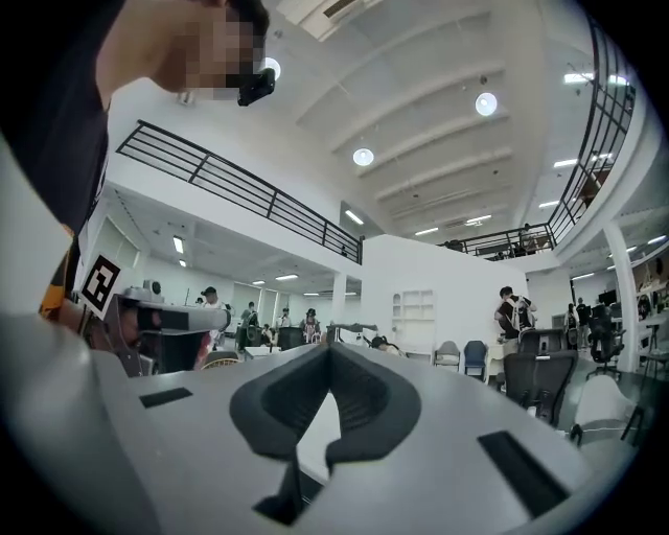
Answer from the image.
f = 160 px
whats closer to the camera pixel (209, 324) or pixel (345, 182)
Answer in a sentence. Of pixel (209, 324) and pixel (345, 182), the camera is closer to pixel (209, 324).
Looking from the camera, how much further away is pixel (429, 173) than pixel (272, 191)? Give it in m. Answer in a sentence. Behind pixel (272, 191), at a greater camera distance, sits pixel (429, 173), by 0.97 m.
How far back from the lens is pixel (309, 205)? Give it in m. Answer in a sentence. Seen from the camera, pixel (309, 205) lies at a depth of 3.72 m.
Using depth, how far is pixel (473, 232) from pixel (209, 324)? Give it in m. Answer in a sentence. The estimated distance from pixel (209, 324) to pixel (473, 232) is 7.25 m.
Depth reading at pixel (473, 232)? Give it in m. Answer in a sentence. The camera sees pixel (473, 232) at a depth of 4.77 m.
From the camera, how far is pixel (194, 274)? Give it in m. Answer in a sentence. Relative to the camera, pixel (194, 274) sits at a depth of 4.32 m.
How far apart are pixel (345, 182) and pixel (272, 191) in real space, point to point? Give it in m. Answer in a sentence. Pixel (345, 182) and pixel (272, 191) sit about 2.57 m from each other.
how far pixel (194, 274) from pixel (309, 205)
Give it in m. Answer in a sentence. Pixel (194, 274) and pixel (309, 205) sit about 4.53 m from each other.
